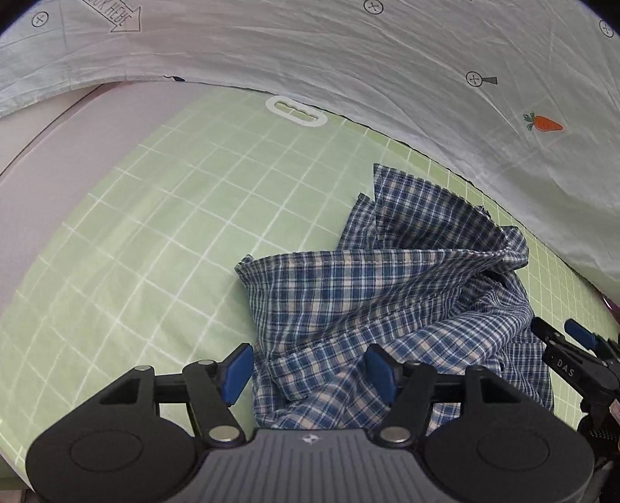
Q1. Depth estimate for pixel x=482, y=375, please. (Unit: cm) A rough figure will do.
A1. 8

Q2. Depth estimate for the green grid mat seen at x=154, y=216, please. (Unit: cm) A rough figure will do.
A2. 25

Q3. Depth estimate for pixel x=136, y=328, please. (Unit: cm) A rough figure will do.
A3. 20

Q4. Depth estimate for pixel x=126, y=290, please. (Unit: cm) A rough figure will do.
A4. 21

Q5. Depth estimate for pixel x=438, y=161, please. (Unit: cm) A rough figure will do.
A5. 43

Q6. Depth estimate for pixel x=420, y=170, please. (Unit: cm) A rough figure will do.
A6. 39

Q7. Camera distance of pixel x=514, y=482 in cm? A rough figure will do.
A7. 3

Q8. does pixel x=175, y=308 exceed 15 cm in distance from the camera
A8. yes

